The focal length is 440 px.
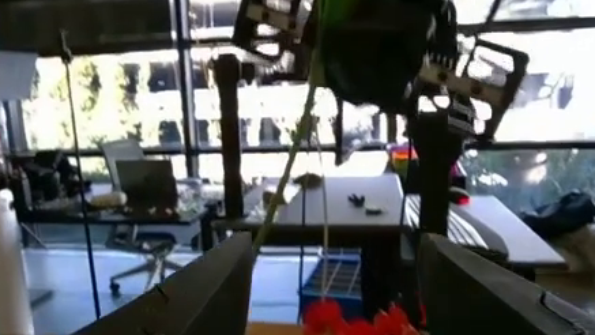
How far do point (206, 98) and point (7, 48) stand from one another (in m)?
1.616

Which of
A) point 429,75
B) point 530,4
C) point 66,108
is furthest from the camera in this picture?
point 66,108

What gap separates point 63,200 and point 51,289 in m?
1.194

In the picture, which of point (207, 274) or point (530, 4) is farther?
point (530, 4)

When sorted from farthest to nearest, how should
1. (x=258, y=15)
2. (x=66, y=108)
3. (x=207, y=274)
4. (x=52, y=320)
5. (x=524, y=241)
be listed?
(x=66, y=108), (x=52, y=320), (x=524, y=241), (x=258, y=15), (x=207, y=274)

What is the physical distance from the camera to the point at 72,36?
11.172 ft

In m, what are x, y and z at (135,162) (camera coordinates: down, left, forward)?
(-0.025, 0.857, 2.335)

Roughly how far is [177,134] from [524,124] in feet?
8.548

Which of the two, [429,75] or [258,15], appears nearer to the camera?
[429,75]

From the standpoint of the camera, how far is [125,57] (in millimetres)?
3403

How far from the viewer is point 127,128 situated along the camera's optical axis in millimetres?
3476

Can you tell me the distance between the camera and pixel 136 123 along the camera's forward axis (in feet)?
11.377

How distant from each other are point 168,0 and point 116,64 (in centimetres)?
63.6

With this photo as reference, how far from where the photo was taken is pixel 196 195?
7.743 feet

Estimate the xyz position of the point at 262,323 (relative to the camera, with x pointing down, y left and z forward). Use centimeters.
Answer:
(29.1, 6.6, 81.9)

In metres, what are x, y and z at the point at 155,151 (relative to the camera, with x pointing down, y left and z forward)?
(-0.123, 1.119, 3.490)

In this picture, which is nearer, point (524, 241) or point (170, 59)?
point (524, 241)

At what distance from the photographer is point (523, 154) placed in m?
3.209

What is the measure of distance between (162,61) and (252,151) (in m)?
0.971

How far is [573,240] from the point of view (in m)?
2.808

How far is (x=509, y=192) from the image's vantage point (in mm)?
3273

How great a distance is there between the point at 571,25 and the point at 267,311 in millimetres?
2800

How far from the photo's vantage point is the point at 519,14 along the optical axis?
309.2cm
